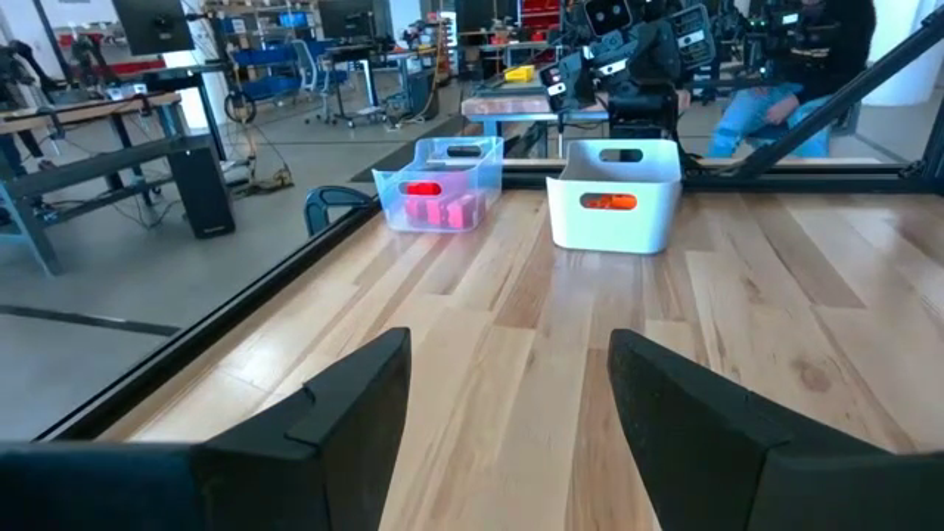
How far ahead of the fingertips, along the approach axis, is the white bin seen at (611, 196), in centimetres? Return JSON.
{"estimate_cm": 39.7}
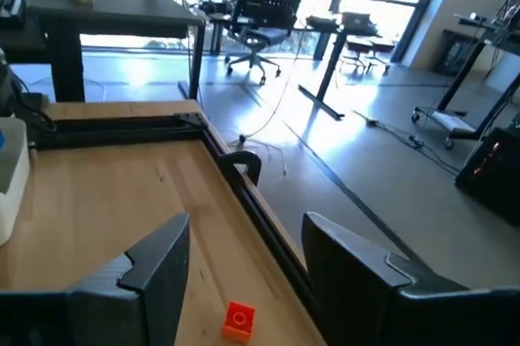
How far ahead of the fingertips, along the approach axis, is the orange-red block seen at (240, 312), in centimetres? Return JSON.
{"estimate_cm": 18.0}
